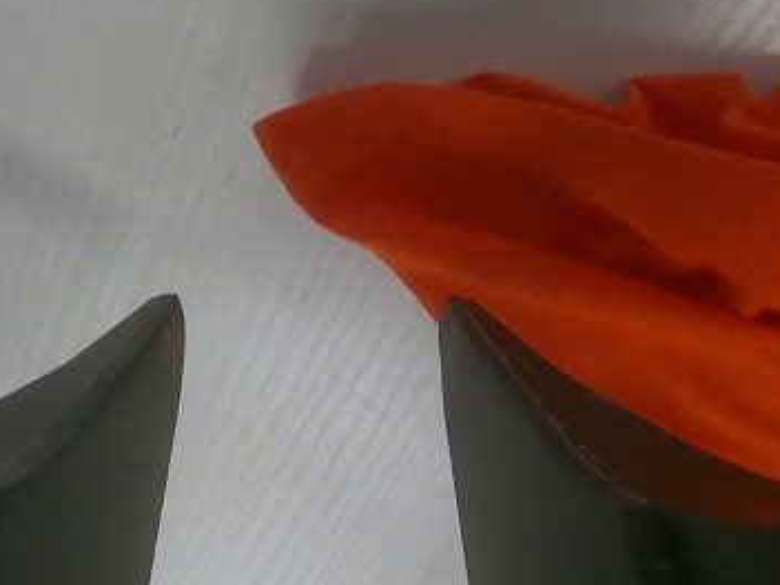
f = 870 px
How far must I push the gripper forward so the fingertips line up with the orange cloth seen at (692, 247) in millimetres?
6 millimeters
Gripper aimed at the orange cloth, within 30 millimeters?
nope
